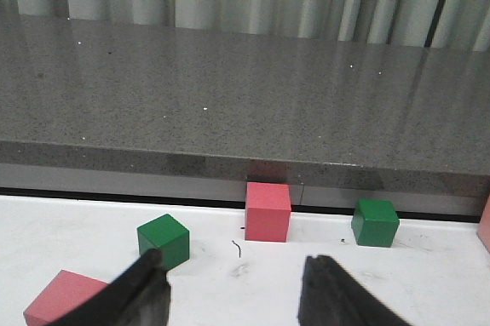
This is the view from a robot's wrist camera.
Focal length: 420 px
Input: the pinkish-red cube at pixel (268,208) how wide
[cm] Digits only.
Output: 6.1
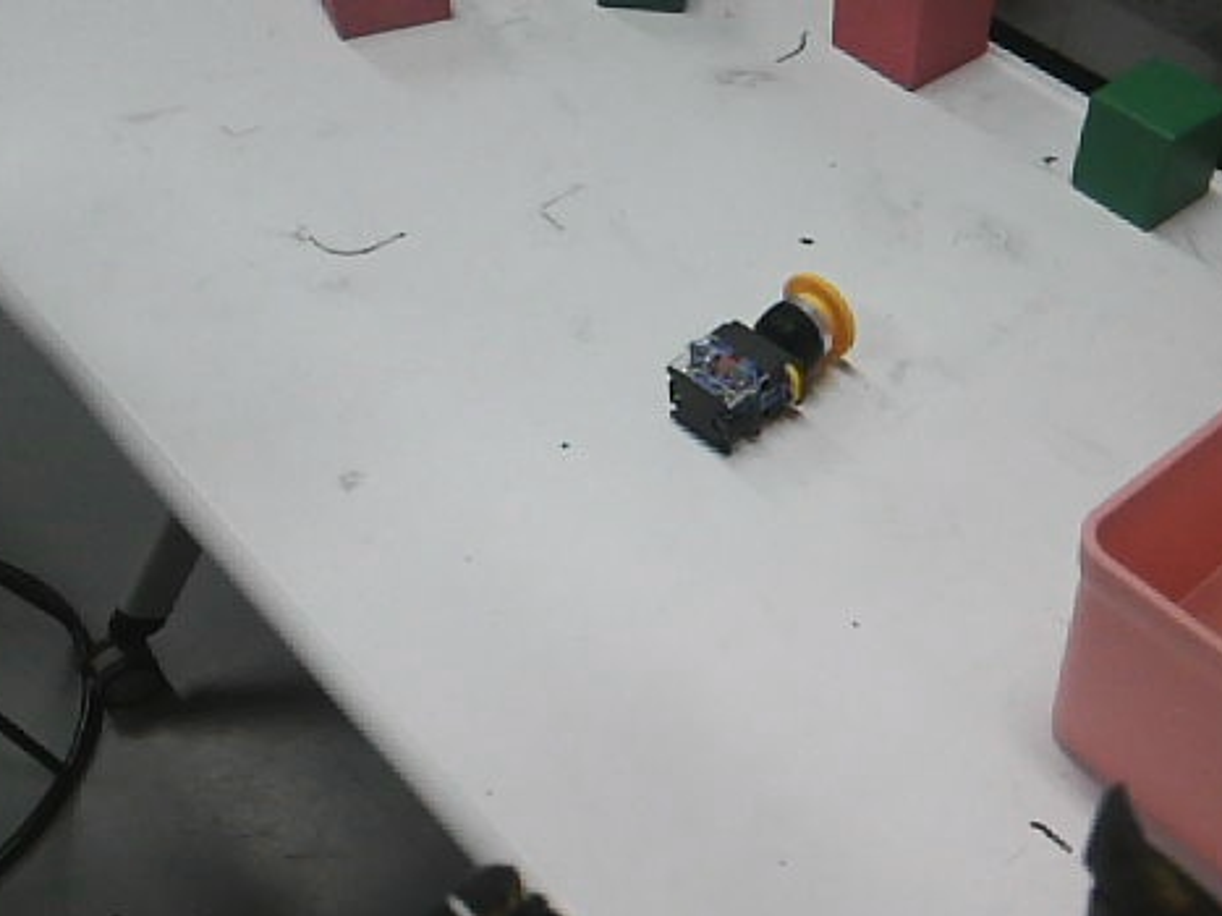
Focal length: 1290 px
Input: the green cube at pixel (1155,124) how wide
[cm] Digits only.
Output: 6.4
